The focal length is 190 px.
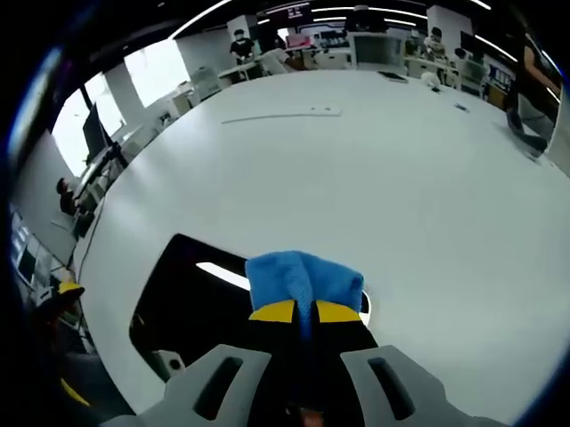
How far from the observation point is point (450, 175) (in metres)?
0.18

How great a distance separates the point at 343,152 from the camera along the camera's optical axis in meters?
0.24

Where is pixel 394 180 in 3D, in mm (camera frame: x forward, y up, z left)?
(196, 44, -114)

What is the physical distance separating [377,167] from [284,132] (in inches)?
7.05

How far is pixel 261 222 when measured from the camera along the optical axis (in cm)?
19.2

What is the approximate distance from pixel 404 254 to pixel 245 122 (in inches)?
16.03

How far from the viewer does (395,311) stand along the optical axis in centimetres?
11.6

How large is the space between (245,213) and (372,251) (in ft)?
0.45

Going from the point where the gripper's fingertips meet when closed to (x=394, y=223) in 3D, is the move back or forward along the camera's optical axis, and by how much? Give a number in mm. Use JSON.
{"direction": "forward", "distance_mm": 35}

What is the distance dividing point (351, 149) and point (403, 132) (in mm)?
115

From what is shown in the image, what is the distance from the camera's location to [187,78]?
3.55 m

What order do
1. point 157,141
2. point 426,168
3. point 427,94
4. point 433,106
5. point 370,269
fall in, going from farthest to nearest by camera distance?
point 157,141
point 427,94
point 433,106
point 426,168
point 370,269

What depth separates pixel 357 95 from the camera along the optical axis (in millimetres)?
391

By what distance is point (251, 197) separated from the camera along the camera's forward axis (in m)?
0.22

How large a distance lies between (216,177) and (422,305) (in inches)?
11.68

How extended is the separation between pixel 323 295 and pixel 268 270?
4.2 centimetres

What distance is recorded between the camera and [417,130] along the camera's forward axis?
0.26 metres

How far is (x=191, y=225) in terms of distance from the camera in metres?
0.21

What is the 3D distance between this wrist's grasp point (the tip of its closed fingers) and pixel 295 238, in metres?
0.06

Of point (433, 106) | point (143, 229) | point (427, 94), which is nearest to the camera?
point (143, 229)

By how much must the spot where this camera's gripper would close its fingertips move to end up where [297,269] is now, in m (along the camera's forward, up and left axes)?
(-0.003, 0.020, 0.010)

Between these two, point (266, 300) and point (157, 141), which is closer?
point (266, 300)

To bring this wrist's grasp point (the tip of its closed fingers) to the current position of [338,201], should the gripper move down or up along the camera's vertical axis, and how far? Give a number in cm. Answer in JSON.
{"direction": "up", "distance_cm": 7.2}

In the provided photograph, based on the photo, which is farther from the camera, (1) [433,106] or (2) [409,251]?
(1) [433,106]

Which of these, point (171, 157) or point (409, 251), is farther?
point (171, 157)

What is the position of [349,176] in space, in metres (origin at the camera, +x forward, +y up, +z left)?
(0.211, 0.049, -0.062)

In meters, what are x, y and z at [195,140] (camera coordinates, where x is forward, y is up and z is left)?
(0.394, 0.196, 0.254)
